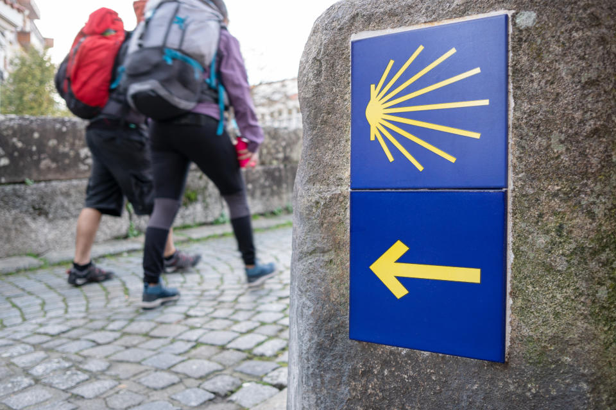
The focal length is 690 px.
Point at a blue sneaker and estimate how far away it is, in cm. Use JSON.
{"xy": [158, 295], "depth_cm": 364.3}
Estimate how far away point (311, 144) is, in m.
2.289
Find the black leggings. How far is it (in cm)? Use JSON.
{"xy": [174, 183], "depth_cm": 361.5}
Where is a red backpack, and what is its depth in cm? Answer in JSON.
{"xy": [90, 65], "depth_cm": 370.2}
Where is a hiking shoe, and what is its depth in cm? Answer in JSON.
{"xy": [88, 275], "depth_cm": 408.2}
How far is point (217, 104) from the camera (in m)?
3.558
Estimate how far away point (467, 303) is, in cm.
211.8
